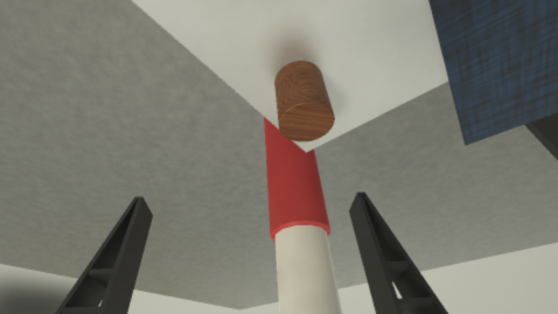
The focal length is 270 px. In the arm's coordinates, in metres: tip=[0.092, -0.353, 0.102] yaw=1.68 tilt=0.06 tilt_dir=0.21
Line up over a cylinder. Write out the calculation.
Cylinder: at (302, 102)
Spot straight below the gripper: (250, 47)
Offset right in the picture ≈ 0.034 m
Offset up in the picture ≈ -0.012 m
Picture right, in the arm's axes = (cos(yaw), sin(yaw)) = (cos(1.68), sin(1.68)) = (-0.109, 0.994)
Picture up, in the arm's axes = (-sin(yaw), cos(yaw)) = (-0.994, -0.109)
Move = offset right * picture right + offset up * picture up = 0.034 * (-0.109, 0.994) + (-0.012) * (-0.994, -0.109) = (0.008, 0.035) m
New position = tip + move = (0.092, -0.353) + (0.008, 0.035) = (0.100, -0.318) m
Distance to move = sqrt(0.008^2 + 0.035^2) = 0.036 m
Lined up before the move (within 0.02 m)? 0.036 >= 0.02, so no
